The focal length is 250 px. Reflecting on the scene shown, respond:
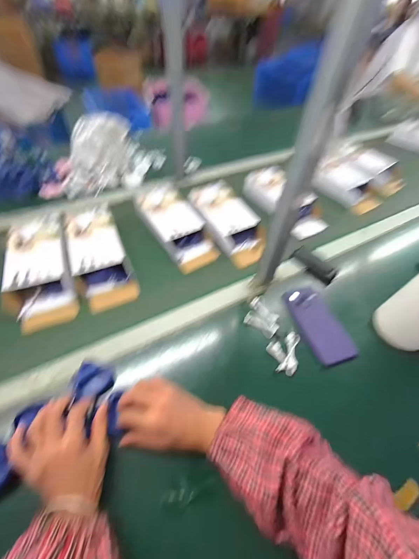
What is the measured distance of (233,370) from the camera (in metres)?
0.80

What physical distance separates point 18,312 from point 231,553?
0.52 m

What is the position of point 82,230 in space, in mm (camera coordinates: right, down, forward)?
(-275, -106, 532)

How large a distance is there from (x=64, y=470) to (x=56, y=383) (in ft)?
0.49

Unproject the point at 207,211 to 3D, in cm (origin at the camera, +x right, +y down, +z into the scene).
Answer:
(-0.6, -16.8, 60.7)

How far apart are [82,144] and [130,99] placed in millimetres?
1851

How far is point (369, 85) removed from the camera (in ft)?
4.47

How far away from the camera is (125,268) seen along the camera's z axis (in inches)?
20.22

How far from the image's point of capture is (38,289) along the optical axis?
48.9 cm

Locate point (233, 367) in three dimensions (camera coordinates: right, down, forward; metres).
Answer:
(0.077, 0.286, 0.799)

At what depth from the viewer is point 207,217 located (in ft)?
1.95

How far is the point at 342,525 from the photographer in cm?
25.3

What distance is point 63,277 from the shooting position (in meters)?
0.47

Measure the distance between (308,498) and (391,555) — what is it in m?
0.10

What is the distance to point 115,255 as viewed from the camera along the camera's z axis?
51.3 centimetres

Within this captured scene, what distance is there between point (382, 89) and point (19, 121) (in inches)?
87.11

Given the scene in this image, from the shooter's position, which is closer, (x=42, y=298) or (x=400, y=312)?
(x=400, y=312)

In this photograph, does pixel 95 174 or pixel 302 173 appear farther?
pixel 95 174

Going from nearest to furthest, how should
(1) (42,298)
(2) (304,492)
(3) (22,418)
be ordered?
(2) (304,492), (3) (22,418), (1) (42,298)

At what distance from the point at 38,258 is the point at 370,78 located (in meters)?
1.84

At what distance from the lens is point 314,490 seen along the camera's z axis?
29.2 cm

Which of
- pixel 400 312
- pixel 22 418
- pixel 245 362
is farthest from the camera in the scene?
pixel 245 362

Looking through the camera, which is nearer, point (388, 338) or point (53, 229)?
point (388, 338)
